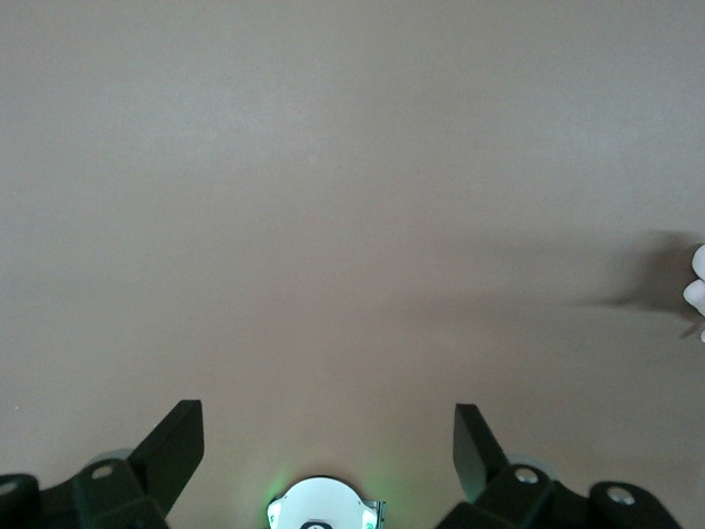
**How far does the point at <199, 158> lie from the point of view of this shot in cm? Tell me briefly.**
I'd say 58.6 centimetres.

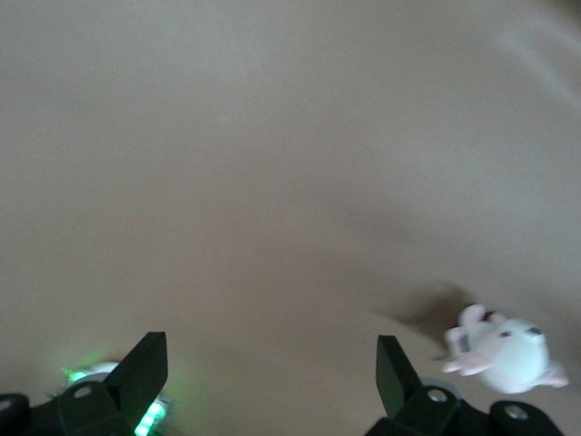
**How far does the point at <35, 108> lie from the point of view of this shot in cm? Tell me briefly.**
I'd say 55.8 centimetres.

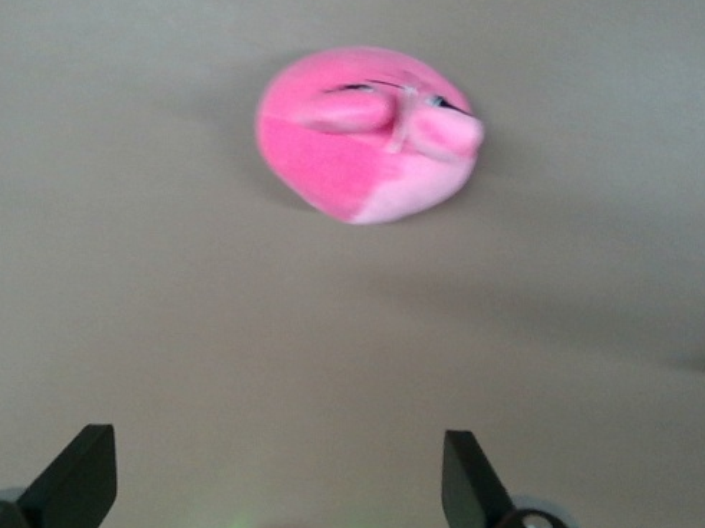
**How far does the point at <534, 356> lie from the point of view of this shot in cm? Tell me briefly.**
I'd say 58.7 centimetres.

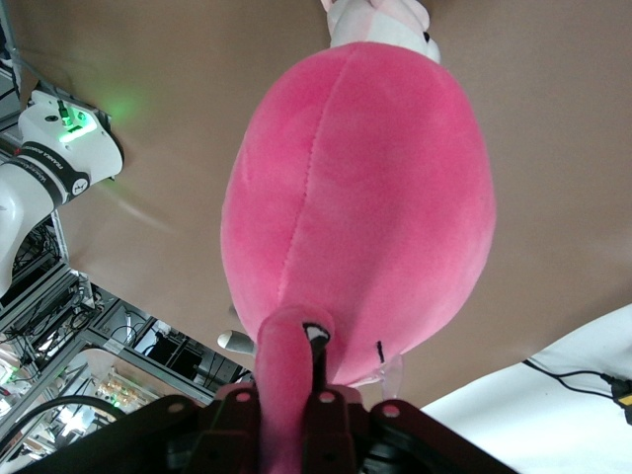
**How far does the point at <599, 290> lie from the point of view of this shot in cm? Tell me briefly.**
I'd say 60.3 centimetres.

